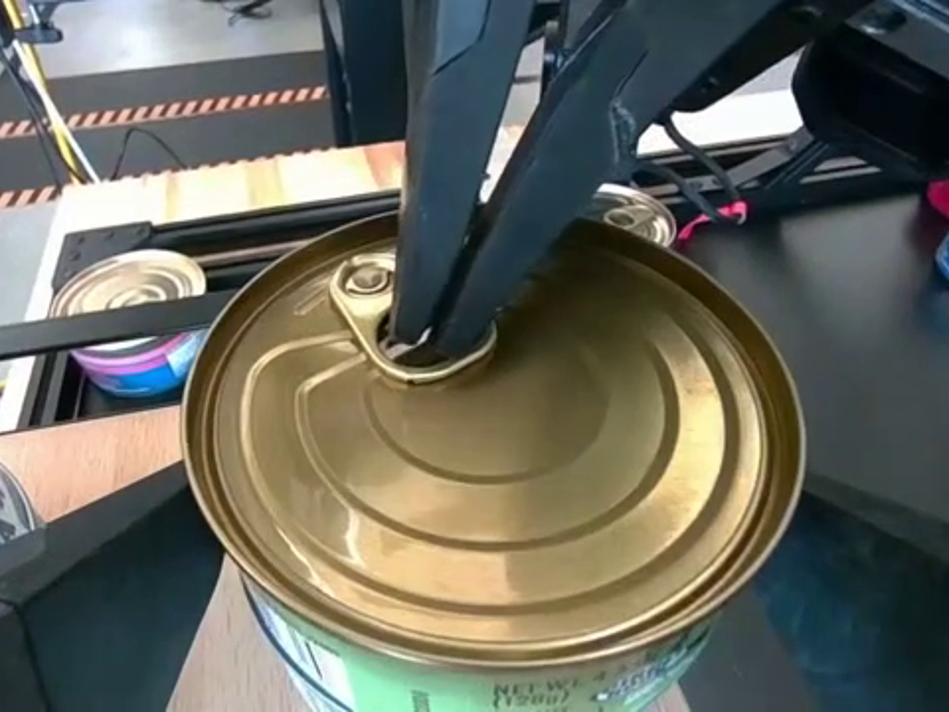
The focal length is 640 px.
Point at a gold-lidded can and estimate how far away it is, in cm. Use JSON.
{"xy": [499, 455], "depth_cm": 9.5}
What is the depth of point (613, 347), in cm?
10.5
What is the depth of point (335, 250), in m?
0.119
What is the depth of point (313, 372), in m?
0.104
